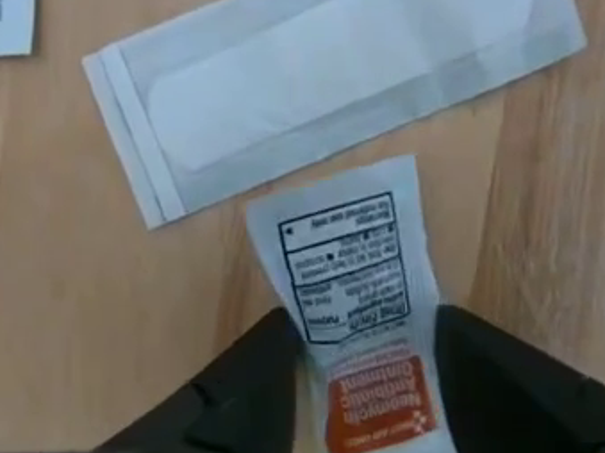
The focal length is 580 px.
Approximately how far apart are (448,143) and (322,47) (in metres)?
0.03

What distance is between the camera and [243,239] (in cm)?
10.6

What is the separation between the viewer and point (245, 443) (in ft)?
0.20

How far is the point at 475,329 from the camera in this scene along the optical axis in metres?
0.09

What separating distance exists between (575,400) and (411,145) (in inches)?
2.07

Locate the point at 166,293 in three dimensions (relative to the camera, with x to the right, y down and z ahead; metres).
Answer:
(-0.025, 0.012, 0.107)

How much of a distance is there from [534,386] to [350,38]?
0.07 m

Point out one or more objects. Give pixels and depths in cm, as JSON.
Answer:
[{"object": "small orange-printed packet", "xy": [361, 343], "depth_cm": 10.6}]

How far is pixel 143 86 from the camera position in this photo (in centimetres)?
10.5

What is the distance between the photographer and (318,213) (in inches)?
4.11

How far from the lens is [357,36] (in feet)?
0.34

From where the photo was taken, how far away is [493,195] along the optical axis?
0.10m

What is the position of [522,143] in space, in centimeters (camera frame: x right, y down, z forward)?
(4.0, -1.5, 10.4)

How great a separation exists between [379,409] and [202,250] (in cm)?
4.4

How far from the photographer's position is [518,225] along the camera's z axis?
0.10 metres
